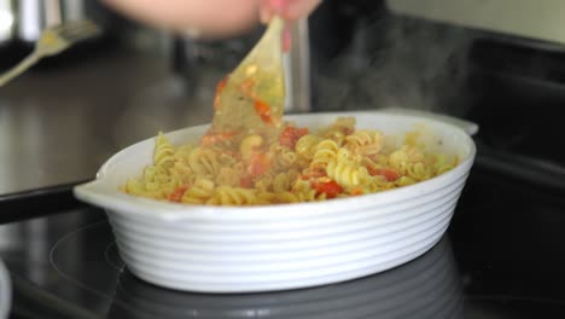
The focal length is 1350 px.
What is the depth value of the spot at pixel (376, 259)?
(A) 139.5 cm (B) 96.4 cm

(B) 96.4 cm

depth from camera for the wooden spoon
(A) 107.0 cm (B) 157.3 cm

(A) 107.0 cm

If you measured from the camera, how much farther would the spot at pixel (534, 12) be than the spot at pixel (251, 180)?
(A) 26.3 cm (B) 10.8 cm (C) 16.8 cm (D) 6.9 cm

(C) 16.8 cm

Find which of the spot at pixel (545, 238) and the white ceramic baking dish lies farther from the camera.
(A) the white ceramic baking dish (B) the spot at pixel (545, 238)

(B) the spot at pixel (545, 238)

How far from the white ceramic baking dish @ (281, 227) is the wooden spoon @ (254, 91)?
(A) 32.3 cm (B) 19.1 cm (C) 54.5 cm

(B) 19.1 cm

I need the actual distance from the spot at pixel (534, 12) to the spot at pixel (251, 180), not the on-screen one.
(A) 32.8 cm (B) 60.8 cm

(A) 32.8 cm

